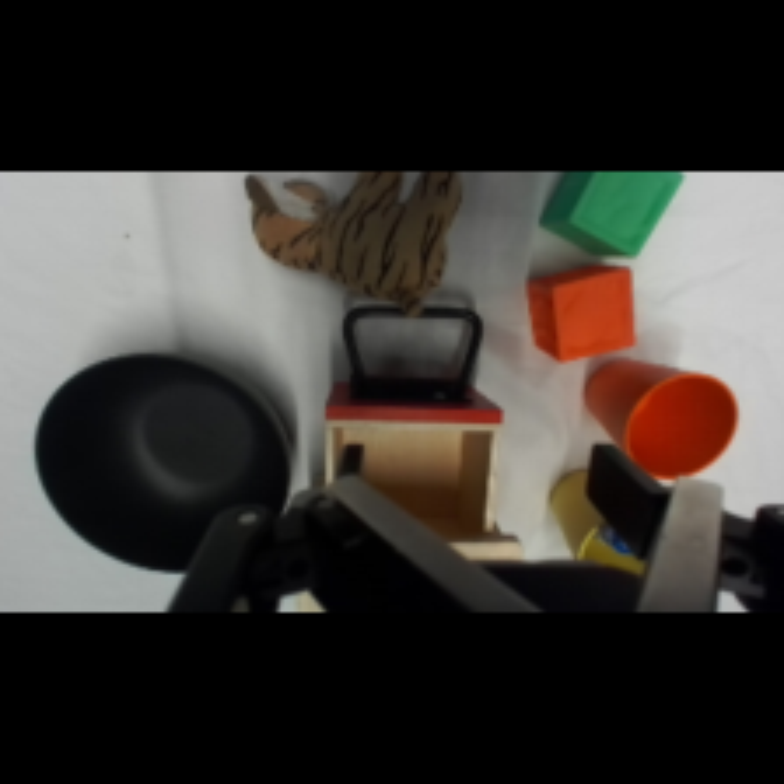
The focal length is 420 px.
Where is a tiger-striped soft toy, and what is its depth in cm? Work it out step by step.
Location: (372, 243)
Opposite edges: (260, 243), (446, 243)
Size in pixels = 446 - 260 = 186 px
Actual size ~ 12.3 cm
Depth = focal length * actual size / size in pixels = 420 * 12.3 / 186 = 27.8 cm
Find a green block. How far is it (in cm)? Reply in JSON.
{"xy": [607, 215], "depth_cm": 28.2}
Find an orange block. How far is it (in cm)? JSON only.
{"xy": [582, 313], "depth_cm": 30.4}
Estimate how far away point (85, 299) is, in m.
0.331
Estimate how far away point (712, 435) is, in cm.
32.2
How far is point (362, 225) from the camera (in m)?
0.268
